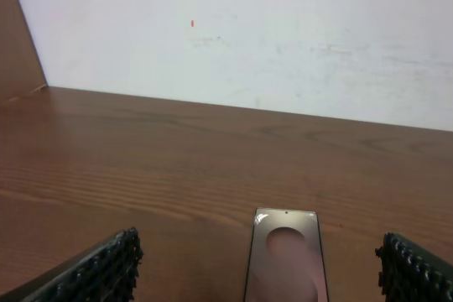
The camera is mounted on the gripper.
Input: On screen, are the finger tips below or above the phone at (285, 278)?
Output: above
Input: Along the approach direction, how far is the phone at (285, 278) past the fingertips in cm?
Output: 11.5
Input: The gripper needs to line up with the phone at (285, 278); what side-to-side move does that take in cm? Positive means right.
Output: 1.9
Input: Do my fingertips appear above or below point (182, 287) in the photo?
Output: above
